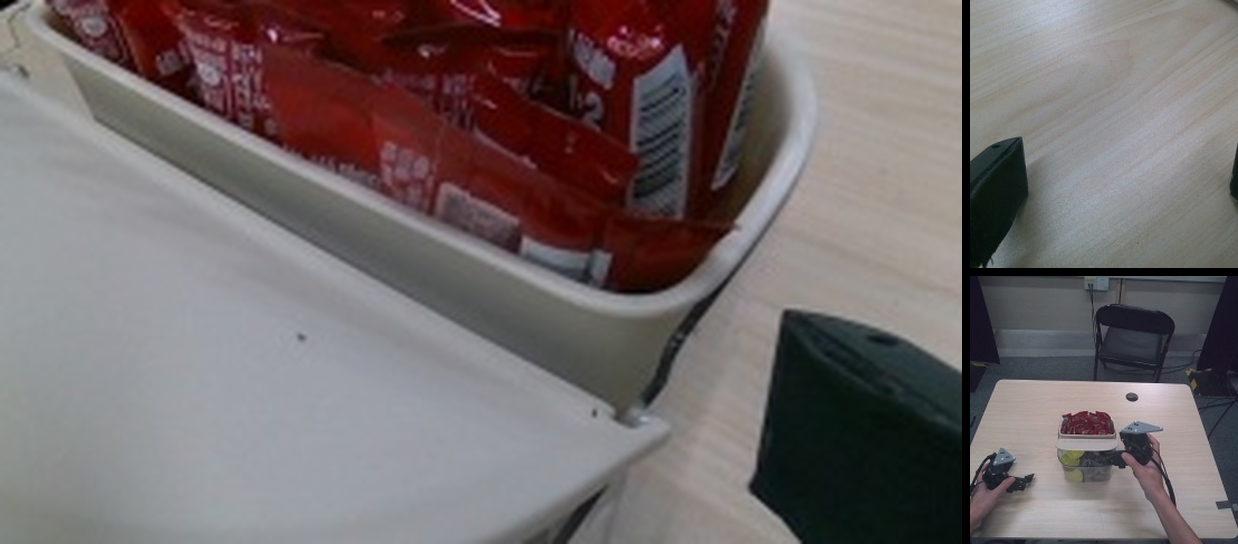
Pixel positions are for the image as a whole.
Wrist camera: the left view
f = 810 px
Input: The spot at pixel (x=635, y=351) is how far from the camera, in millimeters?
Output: 104
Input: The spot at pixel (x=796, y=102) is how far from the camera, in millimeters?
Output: 132
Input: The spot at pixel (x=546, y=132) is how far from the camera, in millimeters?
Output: 114
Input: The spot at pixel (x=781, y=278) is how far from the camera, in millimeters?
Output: 289
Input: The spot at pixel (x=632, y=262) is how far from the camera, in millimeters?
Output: 110
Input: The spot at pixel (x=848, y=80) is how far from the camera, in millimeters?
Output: 362
